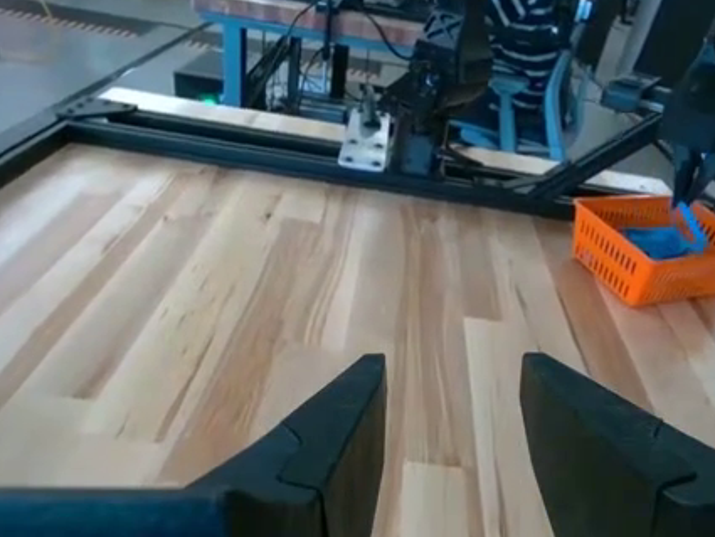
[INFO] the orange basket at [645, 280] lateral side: Right
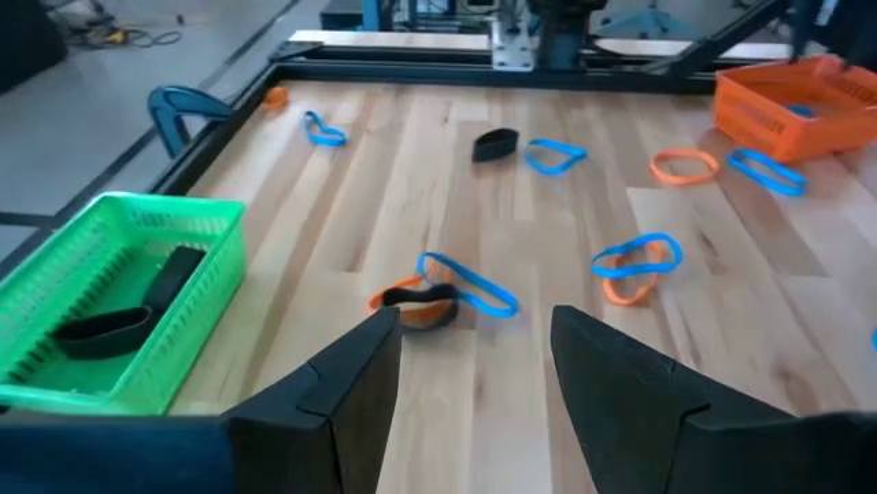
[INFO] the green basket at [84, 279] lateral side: Left
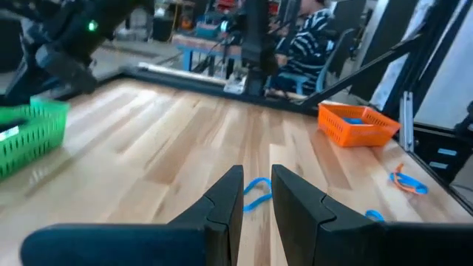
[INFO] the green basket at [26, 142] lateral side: Left
